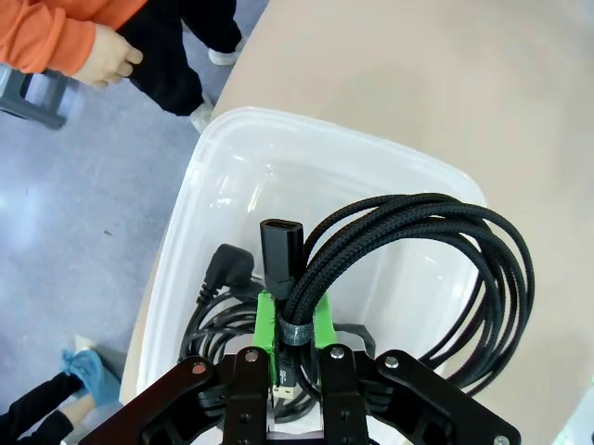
The estimated depth of the spot at pixel (14, 260) from the camera is 138.7 cm.
Checking the spot at pixel (332, 387) against the spot at pixel (213, 336), the farther from the camera turns out to be the spot at pixel (213, 336).
Of the spot at pixel (567, 258) and the spot at pixel (8, 188), the one with the larger depth is the spot at pixel (8, 188).
The distance from the camera to the spot at pixel (489, 277) is 14.0 cm.
From the viewpoint of this photo, the spot at pixel (404, 274) is 32.2 cm away.
Straight-line distance, the spot at pixel (14, 260) to the spot at pixel (213, 336): 185.7 cm.
